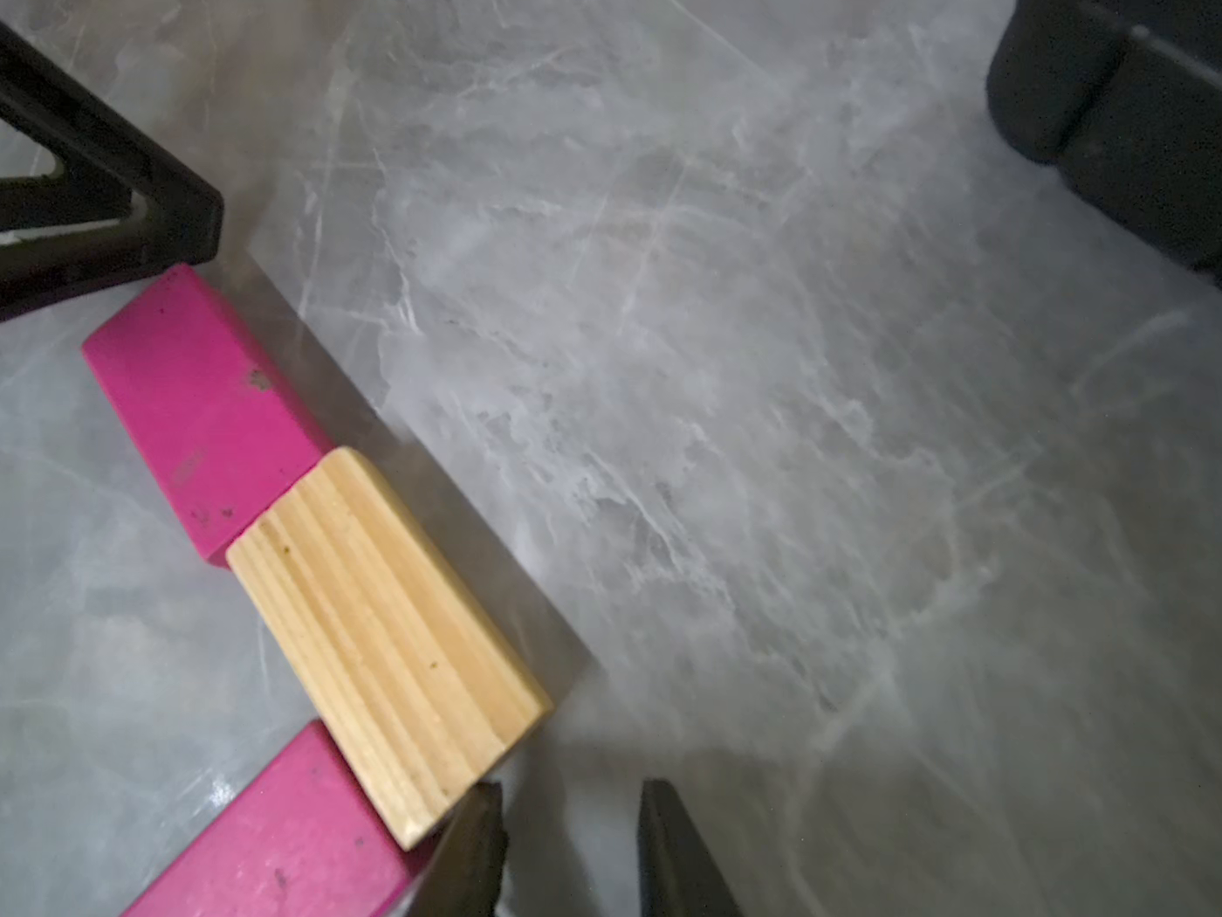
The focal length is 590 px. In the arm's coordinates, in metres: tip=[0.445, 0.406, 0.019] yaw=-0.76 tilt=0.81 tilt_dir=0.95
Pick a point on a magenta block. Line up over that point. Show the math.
Magenta block: pixel (241, 890)
Going straight down, the gripper lands at: (575, 809)
Offset right in the picture: about -0.050 m
Offset up in the picture: about -0.010 m
Picture right, in the arm's axes = (cos(yaw), sin(yaw)) = (cos(-0.76), sin(-0.76)) = (0.725, -0.689)
Picture up, in the arm's axes = (-sin(yaw), cos(yaw)) = (0.689, 0.725)
Move = offset right * picture right + offset up * picture up = -0.050 * (0.725, -0.689) + (-0.010) * (0.689, 0.725) = (-0.043, 0.027) m
Goal = tip + move = (0.445, 0.406) + (-0.043, 0.027) = (0.402, 0.433) m
Length of the move = sqrt((-0.043)^2 + 0.027^2) = 0.051 m
Lined up to begin with (within 0.02 m)? 0.051 >= 0.02, so no
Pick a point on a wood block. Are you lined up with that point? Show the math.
Wood block: pixel (387, 639)
Going straight down, the gripper lands at: (575, 809)
Offset right in the picture: about -0.030 m
Offset up in the picture: about 0.026 m
Picture right, in the arm's axes = (cos(yaw), sin(yaw)) = (cos(-0.76), sin(-0.76)) = (0.725, -0.689)
Picture up, in the arm's axes = (-sin(yaw), cos(yaw)) = (0.689, 0.725)
Move = offset right * picture right + offset up * picture up = -0.030 * (0.725, -0.689) + 0.026 * (0.689, 0.725) = (-0.004, 0.040) m
Goal = tip + move = (0.445, 0.406) + (-0.004, 0.040) = (0.441, 0.446) m
Length of the move = sqrt((-0.004)^2 + 0.040^2) = 0.040 m
Lined up (within 0.02 m)? 0.040 >= 0.02, so no
